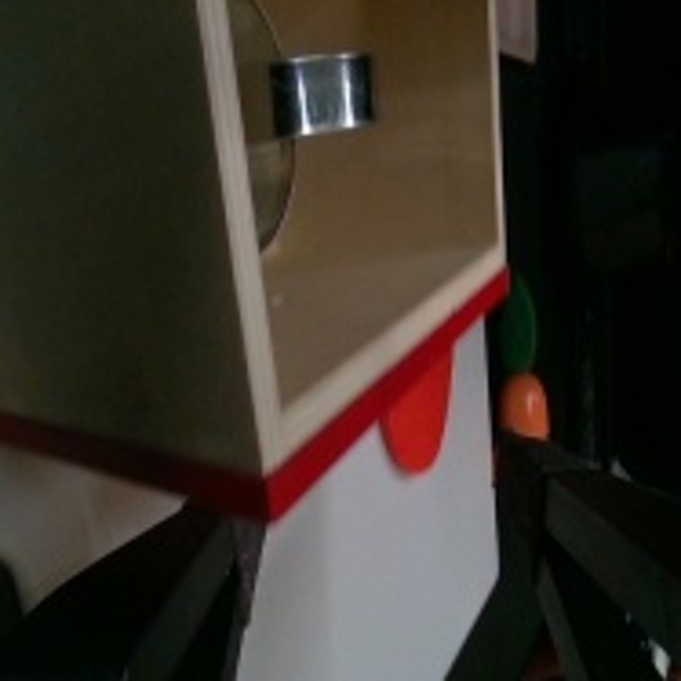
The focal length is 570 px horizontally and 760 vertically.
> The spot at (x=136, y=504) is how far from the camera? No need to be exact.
7 inches.
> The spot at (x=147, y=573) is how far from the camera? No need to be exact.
4 inches.
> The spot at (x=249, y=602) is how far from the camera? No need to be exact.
5 inches.
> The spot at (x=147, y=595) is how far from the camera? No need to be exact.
3 inches.
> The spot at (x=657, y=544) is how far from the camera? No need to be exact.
3 inches.
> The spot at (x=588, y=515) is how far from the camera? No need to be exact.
4 inches.
